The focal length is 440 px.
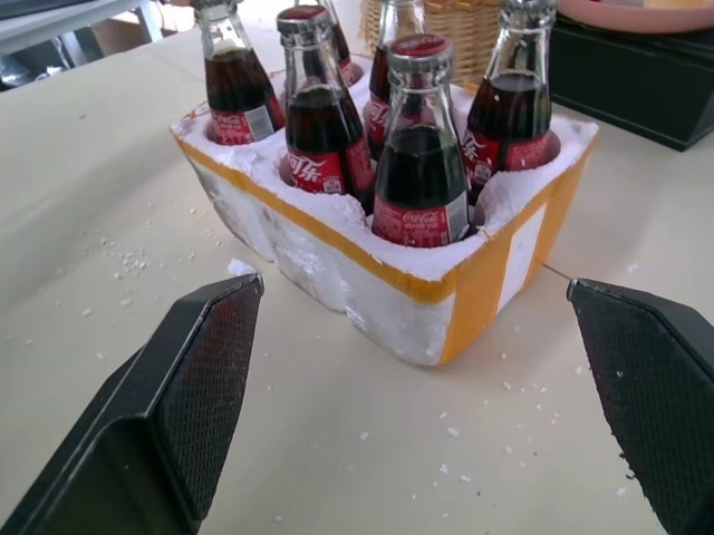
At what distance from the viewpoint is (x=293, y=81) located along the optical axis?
0.777 feet

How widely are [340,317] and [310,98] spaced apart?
150mm

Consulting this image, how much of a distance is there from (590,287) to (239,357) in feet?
0.246

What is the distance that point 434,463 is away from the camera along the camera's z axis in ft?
0.795

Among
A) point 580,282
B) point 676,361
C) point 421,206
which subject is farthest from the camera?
point 421,206

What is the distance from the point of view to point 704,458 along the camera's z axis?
0.062 metres

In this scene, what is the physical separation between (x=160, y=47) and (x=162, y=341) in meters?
0.809

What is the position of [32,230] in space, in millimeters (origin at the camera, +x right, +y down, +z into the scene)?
(-317, -37, 433)

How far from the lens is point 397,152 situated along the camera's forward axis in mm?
199

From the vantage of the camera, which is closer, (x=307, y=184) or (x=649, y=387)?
(x=649, y=387)

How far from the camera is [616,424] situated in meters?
0.081

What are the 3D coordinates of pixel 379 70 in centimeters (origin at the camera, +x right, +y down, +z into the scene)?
(1.8, -12.4, 27.7)

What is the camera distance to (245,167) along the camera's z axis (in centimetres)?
27.2

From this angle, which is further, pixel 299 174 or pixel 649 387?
pixel 299 174

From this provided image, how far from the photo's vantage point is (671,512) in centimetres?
6.7

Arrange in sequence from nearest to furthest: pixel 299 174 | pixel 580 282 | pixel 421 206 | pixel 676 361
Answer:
pixel 676 361 < pixel 580 282 < pixel 421 206 < pixel 299 174

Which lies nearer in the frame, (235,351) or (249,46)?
(235,351)

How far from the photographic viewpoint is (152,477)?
6.1cm

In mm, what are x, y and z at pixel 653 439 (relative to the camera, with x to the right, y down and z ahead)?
(50, 29, 72)

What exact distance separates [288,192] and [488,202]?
0.111 metres

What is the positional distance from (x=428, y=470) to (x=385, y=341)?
7.6 centimetres

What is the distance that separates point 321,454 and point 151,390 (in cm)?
21.2

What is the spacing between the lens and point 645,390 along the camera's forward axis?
0.074m
